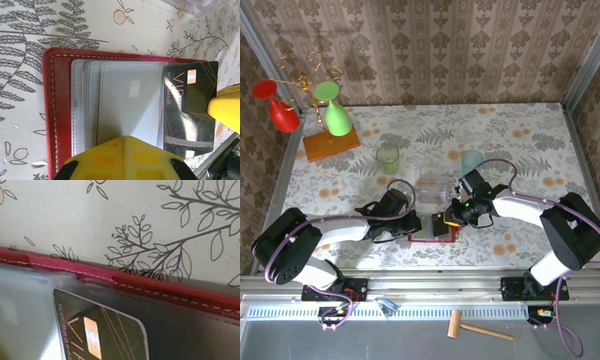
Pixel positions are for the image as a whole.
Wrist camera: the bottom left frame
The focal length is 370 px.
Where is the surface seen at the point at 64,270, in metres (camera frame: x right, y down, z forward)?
(-0.019, 0.001, 0.126)

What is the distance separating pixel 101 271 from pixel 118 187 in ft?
0.085

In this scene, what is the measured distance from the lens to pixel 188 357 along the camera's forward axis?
9.8 cm

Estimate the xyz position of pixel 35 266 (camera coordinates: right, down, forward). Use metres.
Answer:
(-0.031, -0.001, 0.135)

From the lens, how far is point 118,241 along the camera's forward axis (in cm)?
10.9

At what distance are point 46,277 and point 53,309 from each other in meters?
0.011

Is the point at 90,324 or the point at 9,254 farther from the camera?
the point at 9,254

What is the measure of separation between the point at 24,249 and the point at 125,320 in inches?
2.34

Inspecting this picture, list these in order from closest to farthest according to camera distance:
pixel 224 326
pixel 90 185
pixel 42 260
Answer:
pixel 224 326 < pixel 90 185 < pixel 42 260

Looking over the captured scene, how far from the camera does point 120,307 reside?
0.360ft

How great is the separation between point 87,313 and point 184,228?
0.039 metres

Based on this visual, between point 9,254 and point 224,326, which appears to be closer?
point 224,326

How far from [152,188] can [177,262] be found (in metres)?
0.020

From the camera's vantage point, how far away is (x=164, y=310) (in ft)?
0.325

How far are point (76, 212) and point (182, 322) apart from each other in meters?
0.048

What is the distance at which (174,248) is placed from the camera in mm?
97

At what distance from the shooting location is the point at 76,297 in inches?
4.45

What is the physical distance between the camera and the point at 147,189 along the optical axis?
0.318 ft

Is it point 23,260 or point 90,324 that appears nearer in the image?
point 90,324

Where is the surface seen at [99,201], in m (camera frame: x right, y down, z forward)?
(-0.006, -0.019, 0.109)

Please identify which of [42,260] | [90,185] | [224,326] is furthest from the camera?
[42,260]

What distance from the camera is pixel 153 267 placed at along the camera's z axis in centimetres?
10.3

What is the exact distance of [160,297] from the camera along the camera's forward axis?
0.328ft
